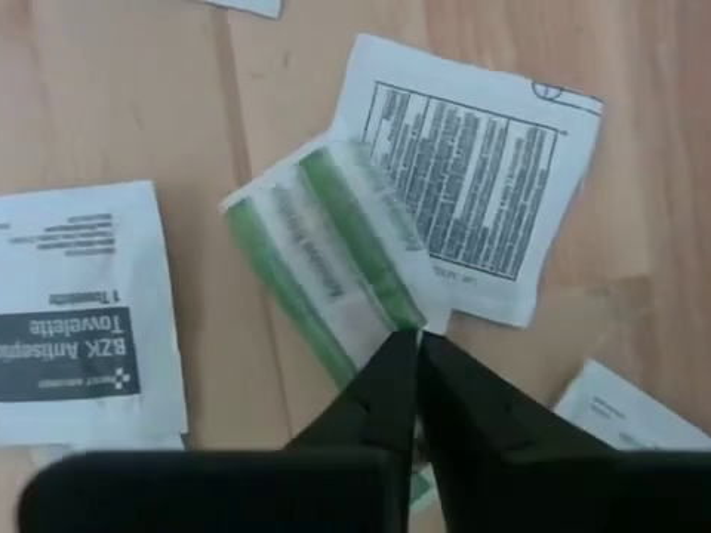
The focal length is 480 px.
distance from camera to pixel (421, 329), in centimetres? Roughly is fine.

Around 10 cm

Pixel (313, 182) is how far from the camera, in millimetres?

Around 100 mm

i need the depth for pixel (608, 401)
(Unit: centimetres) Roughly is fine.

Around 10 cm

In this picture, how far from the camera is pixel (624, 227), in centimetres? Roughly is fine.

Around 10 cm

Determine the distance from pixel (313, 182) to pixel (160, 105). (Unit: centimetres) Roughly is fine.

Around 4 cm

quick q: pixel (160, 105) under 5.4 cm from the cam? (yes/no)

No

